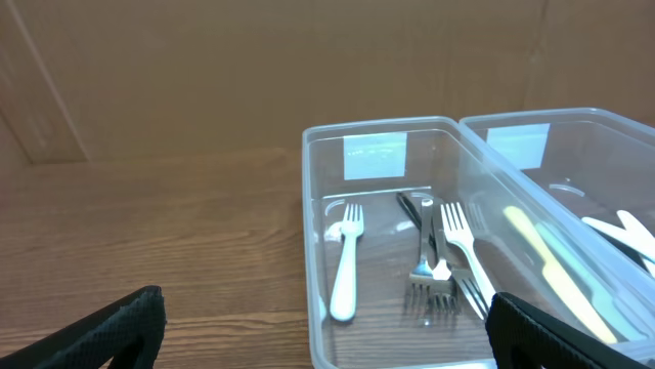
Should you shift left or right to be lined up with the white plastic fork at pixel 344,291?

Right.

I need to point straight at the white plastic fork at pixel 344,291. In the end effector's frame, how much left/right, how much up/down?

Right 1 centimetre, down 15 centimetres.

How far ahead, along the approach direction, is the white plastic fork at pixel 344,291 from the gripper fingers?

Around 16 centimetres.

